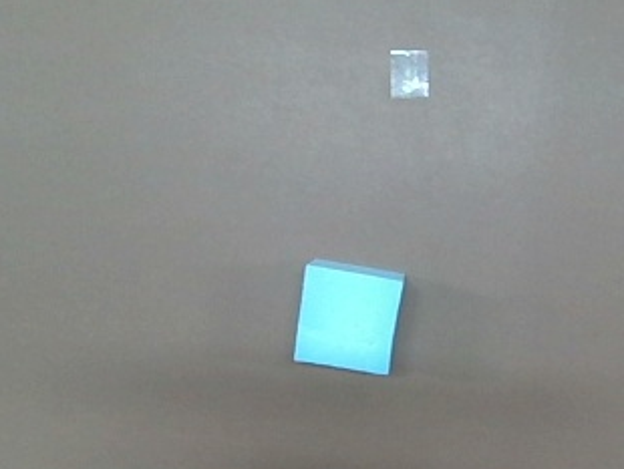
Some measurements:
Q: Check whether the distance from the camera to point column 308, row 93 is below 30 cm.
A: no
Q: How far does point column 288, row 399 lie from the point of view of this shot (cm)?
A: 54.4
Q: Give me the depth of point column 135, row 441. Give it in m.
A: 0.556
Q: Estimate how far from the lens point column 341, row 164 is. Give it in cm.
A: 53.5
